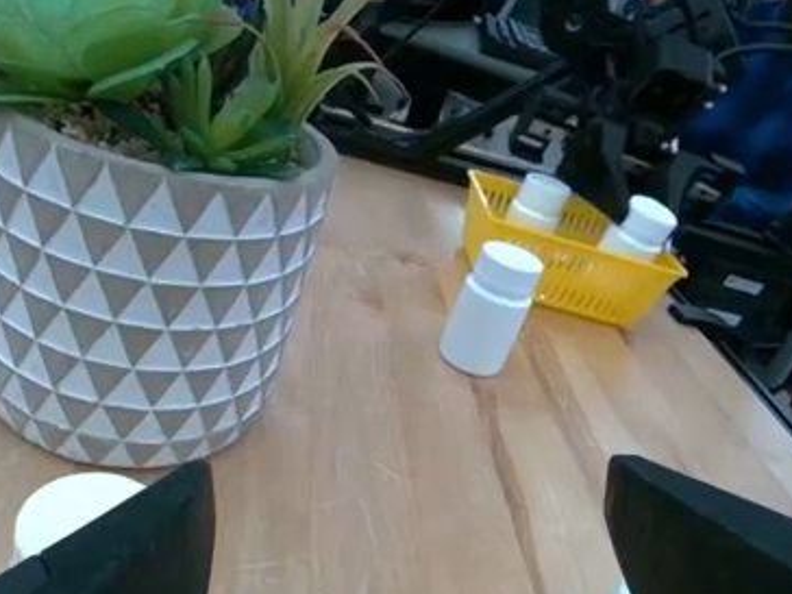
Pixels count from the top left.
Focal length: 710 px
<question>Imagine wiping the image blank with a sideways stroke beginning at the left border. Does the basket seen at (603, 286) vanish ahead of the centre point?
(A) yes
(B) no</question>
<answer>B</answer>
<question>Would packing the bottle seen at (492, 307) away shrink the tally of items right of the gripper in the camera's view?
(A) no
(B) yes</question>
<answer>B</answer>
